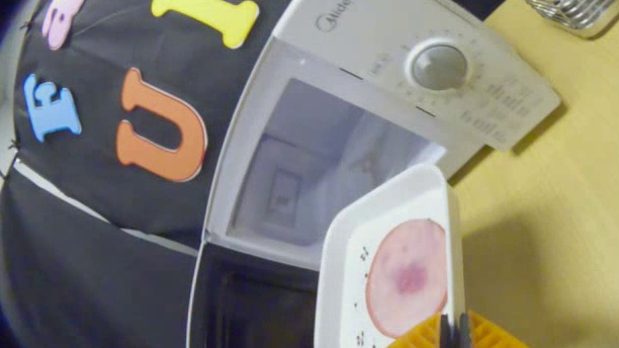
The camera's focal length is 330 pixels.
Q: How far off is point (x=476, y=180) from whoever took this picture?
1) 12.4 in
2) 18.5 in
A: 1) 12.4 in
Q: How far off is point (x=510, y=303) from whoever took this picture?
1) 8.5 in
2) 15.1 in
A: 1) 8.5 in
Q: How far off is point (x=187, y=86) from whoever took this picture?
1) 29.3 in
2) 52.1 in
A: 1) 29.3 in
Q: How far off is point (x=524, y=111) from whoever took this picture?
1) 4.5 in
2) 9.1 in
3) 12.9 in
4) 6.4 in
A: 2) 9.1 in
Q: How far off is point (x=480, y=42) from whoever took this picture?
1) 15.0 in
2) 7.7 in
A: 2) 7.7 in
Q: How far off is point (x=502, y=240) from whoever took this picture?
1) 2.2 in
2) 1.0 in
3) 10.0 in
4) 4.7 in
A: 3) 10.0 in
